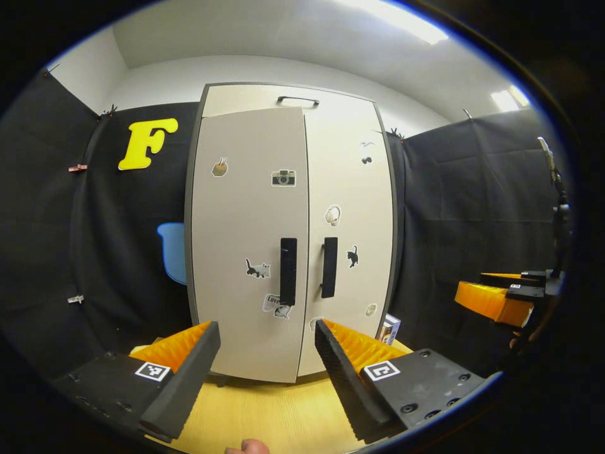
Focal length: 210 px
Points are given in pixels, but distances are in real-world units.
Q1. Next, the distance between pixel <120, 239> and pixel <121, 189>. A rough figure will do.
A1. 28 centimetres

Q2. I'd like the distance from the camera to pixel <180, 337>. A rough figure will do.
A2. 9 centimetres

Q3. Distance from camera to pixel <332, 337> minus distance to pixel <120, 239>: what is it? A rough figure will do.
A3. -52 centimetres

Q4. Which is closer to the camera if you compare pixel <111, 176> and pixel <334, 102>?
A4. pixel <334, 102>

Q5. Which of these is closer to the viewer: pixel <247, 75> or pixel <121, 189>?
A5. pixel <121, 189>

